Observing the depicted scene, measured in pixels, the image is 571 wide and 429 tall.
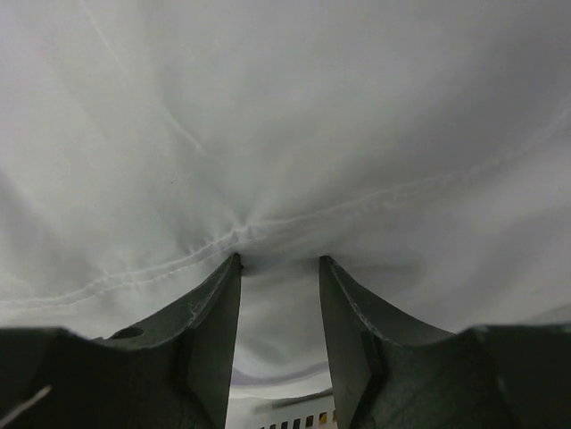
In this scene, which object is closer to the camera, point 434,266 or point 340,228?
point 340,228

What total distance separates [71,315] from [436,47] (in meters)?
0.20

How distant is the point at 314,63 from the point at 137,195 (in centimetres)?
8.5

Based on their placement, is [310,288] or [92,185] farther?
[310,288]

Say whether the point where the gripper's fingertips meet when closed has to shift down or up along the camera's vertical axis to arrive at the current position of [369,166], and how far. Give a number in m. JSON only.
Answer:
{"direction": "up", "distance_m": 0.038}

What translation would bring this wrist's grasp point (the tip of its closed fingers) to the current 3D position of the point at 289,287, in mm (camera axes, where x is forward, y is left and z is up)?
(20, -5, -14)

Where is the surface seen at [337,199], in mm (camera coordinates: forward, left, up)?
(134, -21, 6)

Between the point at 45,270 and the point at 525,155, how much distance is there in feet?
0.69

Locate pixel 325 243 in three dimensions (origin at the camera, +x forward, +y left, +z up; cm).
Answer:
(14.9, -1.8, -1.2)

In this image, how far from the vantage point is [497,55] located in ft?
0.34

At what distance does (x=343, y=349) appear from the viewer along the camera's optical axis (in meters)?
0.09

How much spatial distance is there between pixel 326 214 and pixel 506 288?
0.11 m

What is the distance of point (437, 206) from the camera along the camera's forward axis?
0.14 m

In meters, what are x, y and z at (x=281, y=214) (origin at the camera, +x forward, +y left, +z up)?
(0.137, 0.001, 0.000)

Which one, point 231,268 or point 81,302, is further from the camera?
point 81,302

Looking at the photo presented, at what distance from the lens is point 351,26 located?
9.7 centimetres

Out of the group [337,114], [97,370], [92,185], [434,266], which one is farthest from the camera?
[434,266]

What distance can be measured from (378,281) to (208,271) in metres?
0.08

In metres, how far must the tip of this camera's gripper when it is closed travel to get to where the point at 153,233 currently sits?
0.06

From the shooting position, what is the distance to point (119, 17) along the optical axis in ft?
0.32

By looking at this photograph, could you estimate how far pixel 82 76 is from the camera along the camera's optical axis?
4.27 inches

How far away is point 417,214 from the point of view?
0.462 feet

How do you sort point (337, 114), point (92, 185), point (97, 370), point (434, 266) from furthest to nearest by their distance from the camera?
point (434, 266), point (92, 185), point (337, 114), point (97, 370)

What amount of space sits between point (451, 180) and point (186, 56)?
103mm

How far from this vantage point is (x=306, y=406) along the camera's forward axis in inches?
9.43

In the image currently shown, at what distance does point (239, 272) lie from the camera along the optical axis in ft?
0.45

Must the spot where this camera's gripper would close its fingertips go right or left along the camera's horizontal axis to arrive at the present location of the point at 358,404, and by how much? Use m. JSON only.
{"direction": "right", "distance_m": 0.017}
